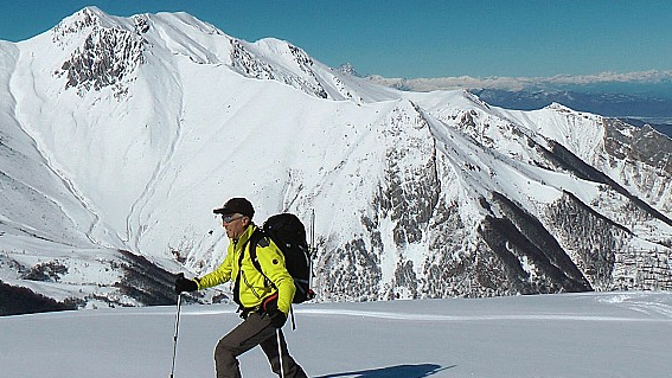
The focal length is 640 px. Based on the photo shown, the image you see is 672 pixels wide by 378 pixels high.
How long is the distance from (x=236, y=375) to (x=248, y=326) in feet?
2.09

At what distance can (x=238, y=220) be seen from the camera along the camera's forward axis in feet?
26.9

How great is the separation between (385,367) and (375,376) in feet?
2.61

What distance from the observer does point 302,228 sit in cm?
819

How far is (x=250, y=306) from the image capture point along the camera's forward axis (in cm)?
818

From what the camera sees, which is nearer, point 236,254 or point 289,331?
point 236,254

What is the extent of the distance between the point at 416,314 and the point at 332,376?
9.06 m

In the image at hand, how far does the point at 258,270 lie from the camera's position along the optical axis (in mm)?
7915

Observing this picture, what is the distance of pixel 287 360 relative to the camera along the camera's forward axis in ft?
27.0

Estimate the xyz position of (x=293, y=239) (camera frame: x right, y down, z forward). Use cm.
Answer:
(-54, 64, 799)

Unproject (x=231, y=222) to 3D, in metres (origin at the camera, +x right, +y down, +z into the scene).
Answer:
(-1.34, 0.43, 8.20)

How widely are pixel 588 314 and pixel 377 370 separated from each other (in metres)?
10.3

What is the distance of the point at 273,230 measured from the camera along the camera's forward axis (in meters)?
7.97

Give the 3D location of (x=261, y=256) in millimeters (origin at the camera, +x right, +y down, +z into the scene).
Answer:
(-914, 829, 7791)

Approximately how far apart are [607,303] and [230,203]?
17.8 m

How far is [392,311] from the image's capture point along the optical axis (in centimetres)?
2048

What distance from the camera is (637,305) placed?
21.5 meters

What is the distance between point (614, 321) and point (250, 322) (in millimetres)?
13262

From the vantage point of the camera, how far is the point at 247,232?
819 centimetres
